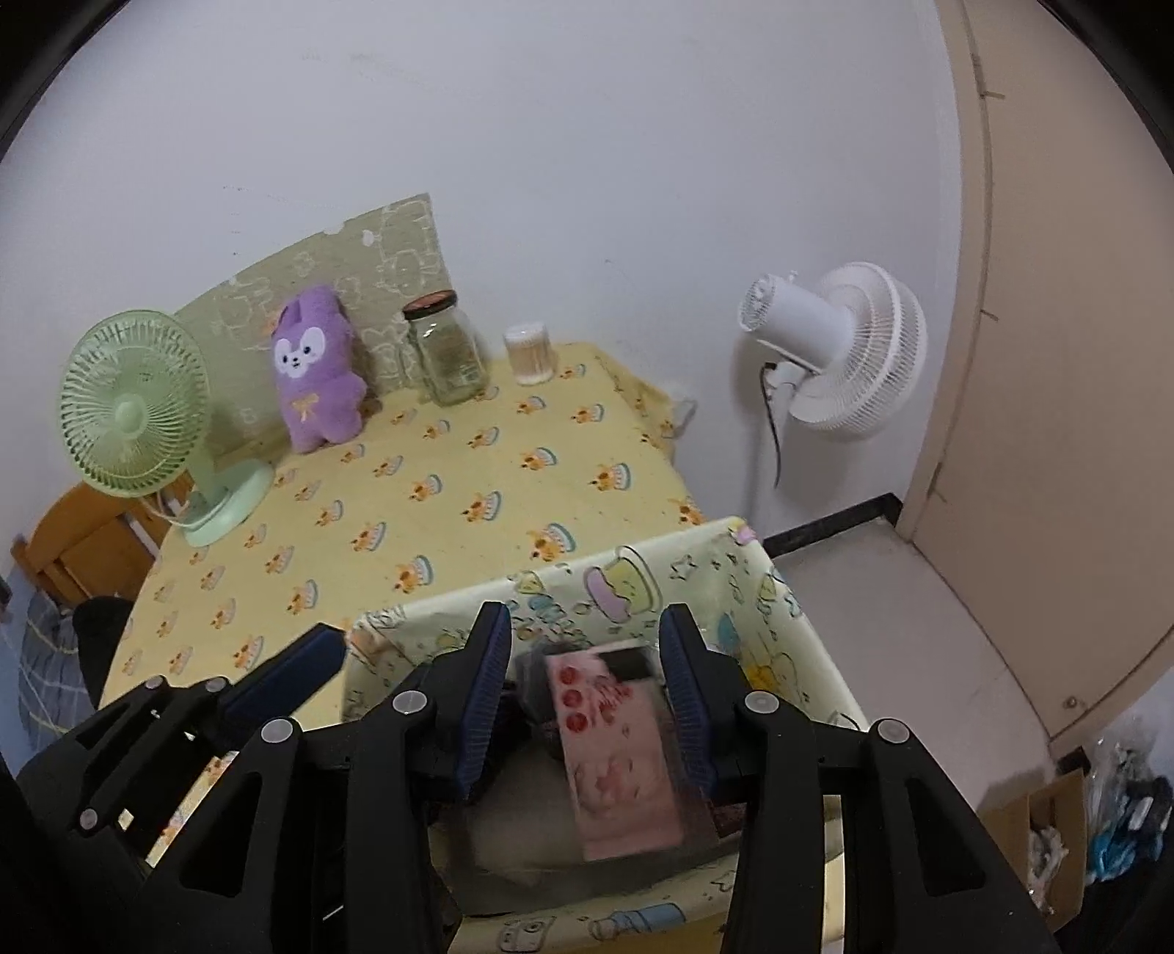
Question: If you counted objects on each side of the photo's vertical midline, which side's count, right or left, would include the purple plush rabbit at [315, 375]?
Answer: left

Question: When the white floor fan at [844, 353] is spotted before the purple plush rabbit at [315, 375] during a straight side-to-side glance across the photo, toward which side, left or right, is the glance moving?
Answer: left

